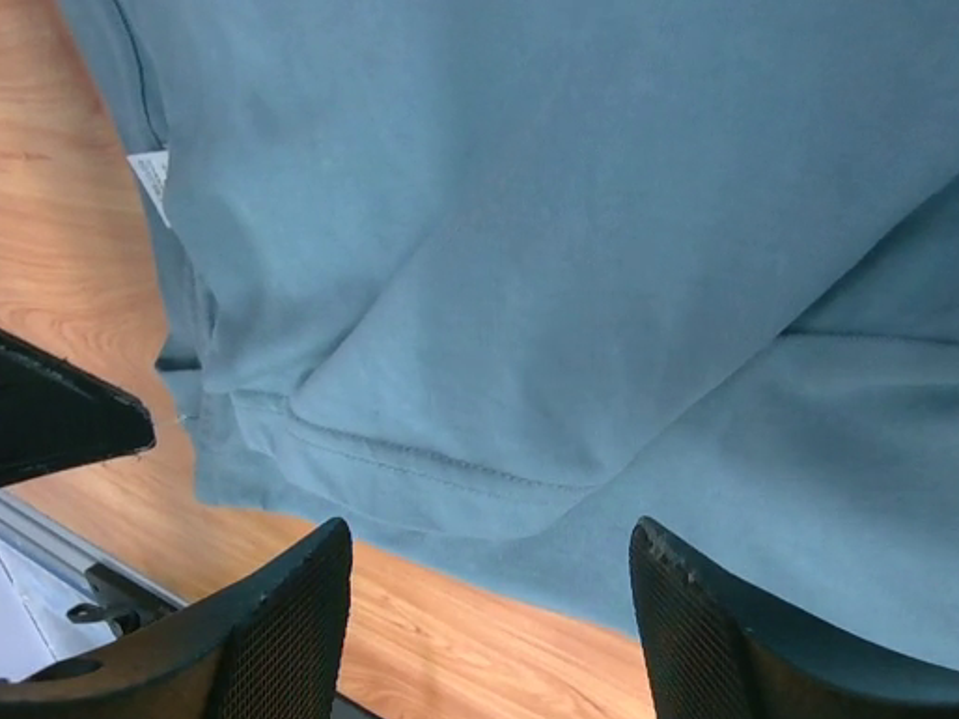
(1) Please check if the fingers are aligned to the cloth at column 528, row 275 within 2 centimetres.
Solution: No.
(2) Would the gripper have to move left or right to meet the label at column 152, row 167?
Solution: Left.
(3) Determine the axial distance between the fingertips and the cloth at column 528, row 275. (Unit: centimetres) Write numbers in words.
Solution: Five centimetres.
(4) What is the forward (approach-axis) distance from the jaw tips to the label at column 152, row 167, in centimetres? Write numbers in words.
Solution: Thirteen centimetres.
